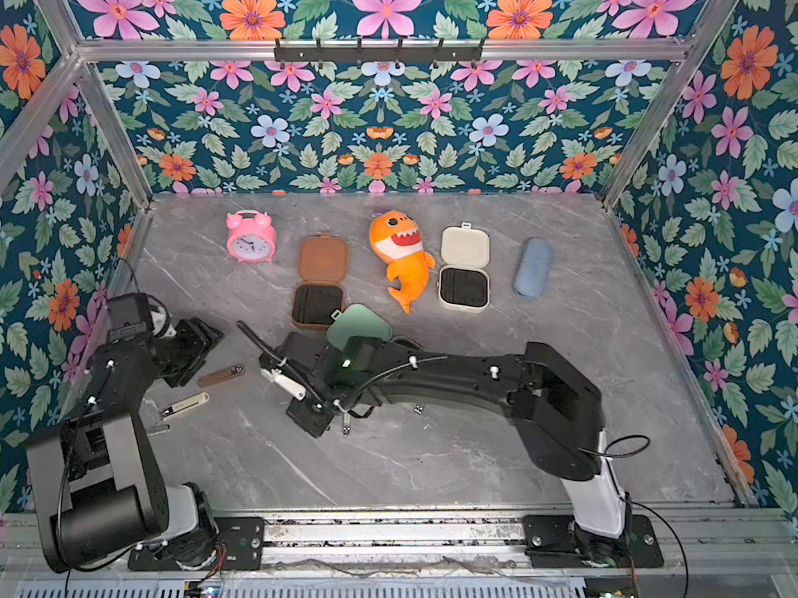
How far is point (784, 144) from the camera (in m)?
0.77
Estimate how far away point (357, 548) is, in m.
0.76
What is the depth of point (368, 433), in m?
0.87
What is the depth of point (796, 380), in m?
0.76
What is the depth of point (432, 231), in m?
1.15
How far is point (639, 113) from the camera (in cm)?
108.1
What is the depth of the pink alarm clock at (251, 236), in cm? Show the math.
Edges: (227, 237), (275, 235)
Physical size ≈ 10.3 cm
Apparent size = √((275 − 227)² + (237 − 235)²) = 48 px
Focal length ≈ 490 px
Distance = focal length × physical size ÷ apparent size = 490 × 10.3 ÷ 48 = 105.1 cm
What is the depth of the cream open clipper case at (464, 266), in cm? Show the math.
Edges: (440, 266), (489, 266)
Physical size ≈ 10.7 cm
Apparent size = 489 − 440 = 49 px
Distance = focal length × physical size ÷ apparent size = 490 × 10.7 ÷ 49 = 107.0 cm
